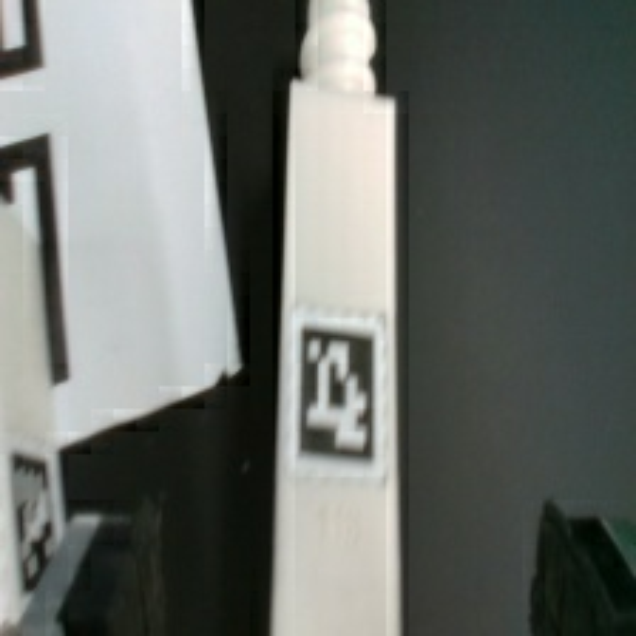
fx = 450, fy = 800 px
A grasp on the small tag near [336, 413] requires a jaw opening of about 2.4 cm.
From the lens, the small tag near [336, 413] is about 11.6 cm away.
